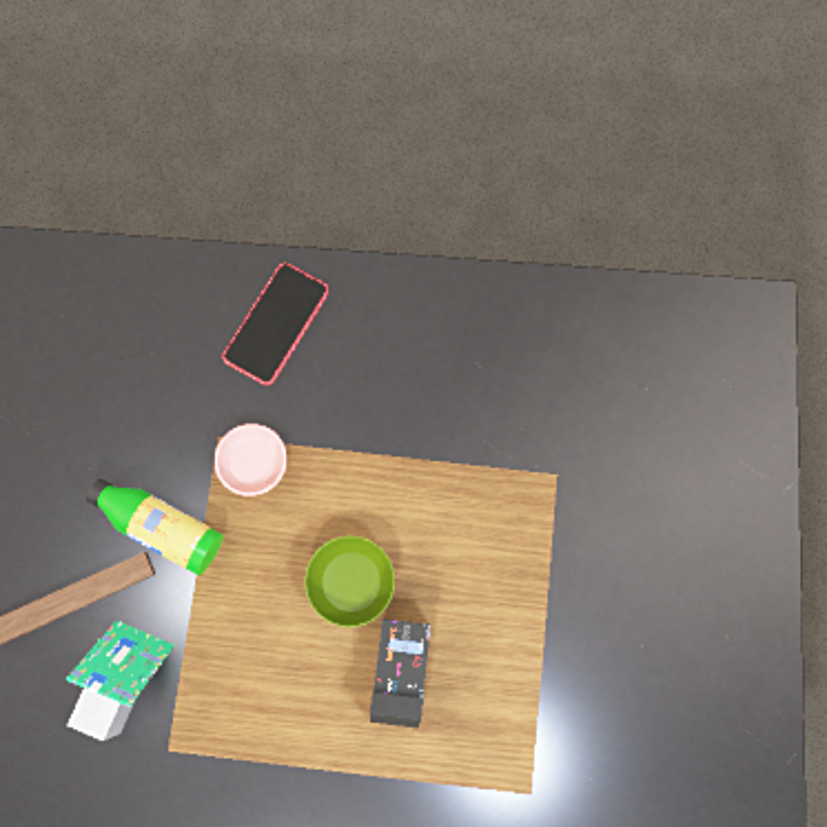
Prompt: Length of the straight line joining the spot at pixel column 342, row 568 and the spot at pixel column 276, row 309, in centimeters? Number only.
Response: 32.4

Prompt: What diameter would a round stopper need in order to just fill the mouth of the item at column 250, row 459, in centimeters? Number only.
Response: 7.7

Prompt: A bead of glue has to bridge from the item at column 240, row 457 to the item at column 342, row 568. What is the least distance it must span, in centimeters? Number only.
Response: 9.2

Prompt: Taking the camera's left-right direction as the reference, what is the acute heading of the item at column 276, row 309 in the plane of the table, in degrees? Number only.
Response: 60

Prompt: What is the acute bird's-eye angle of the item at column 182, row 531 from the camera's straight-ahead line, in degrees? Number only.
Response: 65

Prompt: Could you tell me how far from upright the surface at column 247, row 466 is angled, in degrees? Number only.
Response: 90

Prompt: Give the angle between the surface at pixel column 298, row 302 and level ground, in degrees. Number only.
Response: 0

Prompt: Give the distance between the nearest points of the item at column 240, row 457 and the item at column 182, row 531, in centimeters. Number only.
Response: 4.8

